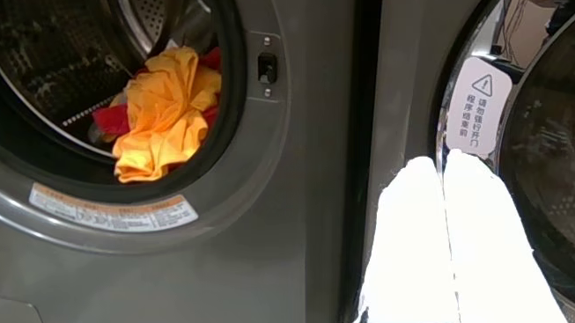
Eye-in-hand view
Prompt: From the camera, how far is the spot at pixel x=246, y=62, in metres?
Response: 0.720

Prompt: Give me the depth of the spot at pixel x=345, y=187. In metres, please.
Response: 0.759

Prompt: What is the depth value of the spot at pixel x=385, y=146, in metres?
Response: 0.667

Prompt: Which of the spot at pixel x=232, y=14 and the spot at pixel x=549, y=139 is the camera farther from?
Response: spot at pixel x=232, y=14

